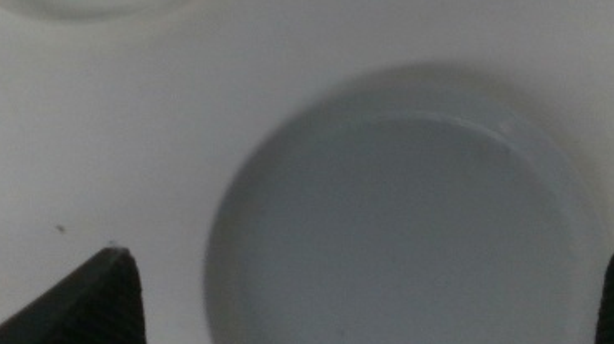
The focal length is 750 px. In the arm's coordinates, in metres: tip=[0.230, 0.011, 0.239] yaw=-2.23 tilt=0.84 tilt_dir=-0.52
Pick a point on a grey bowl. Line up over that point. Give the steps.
Grey bowl: at (403, 258)
Spot straight below the gripper: below the image
Error right in the image ≈ -0.007 m
Error up in the image ≈ 0.076 m
Image right, in the arm's axes = (cos(yaw), sin(yaw)) = (cos(-2.23), sin(-2.23)) = (-0.612, -0.790)
Image up, in the arm's axes = (-sin(yaw), cos(yaw)) = (0.790, -0.612)
Move = error right · image right + error up · image up = -0.007 · (-0.612, -0.790) + 0.076 · (0.790, -0.612) = (0.064, -0.041) m
New position = tip + move = (0.230, 0.011) + (0.064, -0.041) = (0.294, -0.030) m
Length of the move = √(0.064² + (-0.041)²) = 0.076 m
Lined up already (within 0.02 m)? 0.076 ≥ 0.02, so no
